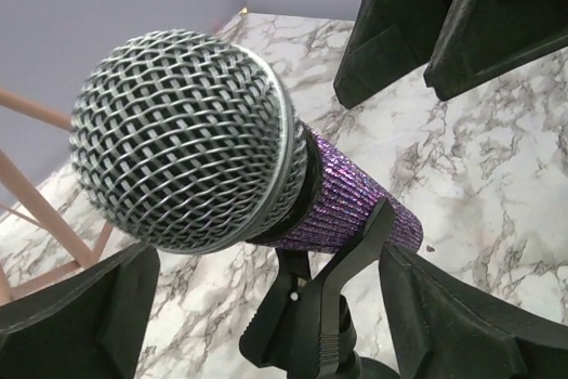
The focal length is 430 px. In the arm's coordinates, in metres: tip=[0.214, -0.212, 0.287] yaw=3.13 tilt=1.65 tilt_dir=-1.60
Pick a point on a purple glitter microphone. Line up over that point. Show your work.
Purple glitter microphone: at (195, 157)
Going straight down, the gripper lands at: (284, 298)
Offset right in the image: about 0.001 m
Offset up in the image: about -0.026 m, after correcting for the viewing angle (in raw pixels, the point is above the landing spot)
Image right, in the arm's axes = (cos(yaw), sin(yaw)) = (cos(3.13), sin(3.13)) = (-1.000, 0.012)
Image up, in the arm's axes = (-sin(yaw), cos(yaw)) = (-0.012, -1.000)
Move = offset right * image right + offset up * image up = 0.001 * (-1.000, 0.012) + (-0.026) * (-0.012, -1.000) = (-0.001, 0.026) m
Target = tip + move = (0.214, -0.212) + (-0.001, 0.026) = (0.213, -0.186) m
Length of the move = sqrt((-0.001)^2 + 0.026^2) = 0.026 m
Lined up before moving (within 0.02 m)? 0.026 >= 0.02, so no
